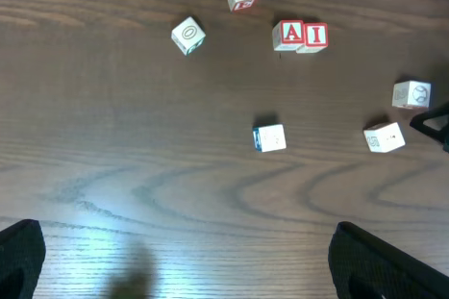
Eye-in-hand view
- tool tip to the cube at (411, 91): 427 mm.
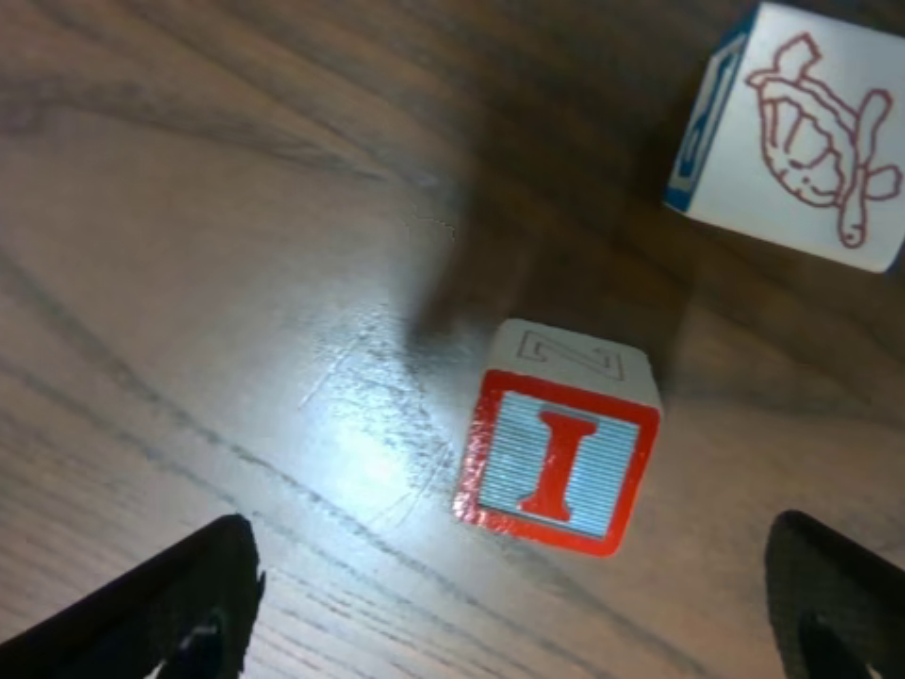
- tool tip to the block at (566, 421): 24 mm.
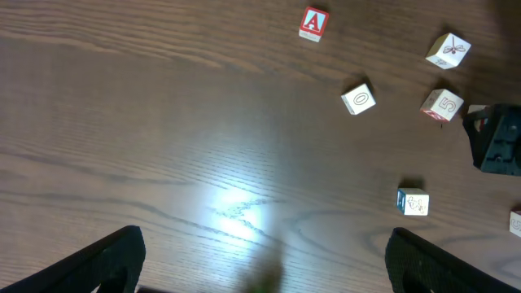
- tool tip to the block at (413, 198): 331 mm.
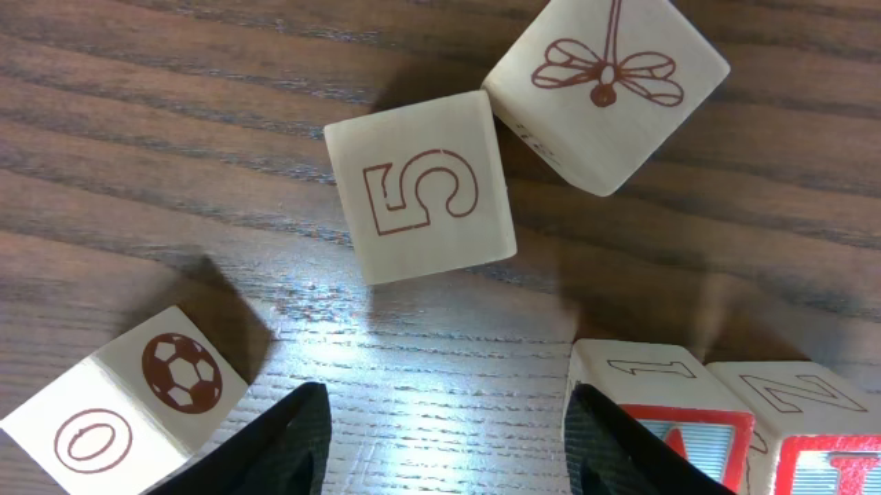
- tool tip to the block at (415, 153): 53 mm.
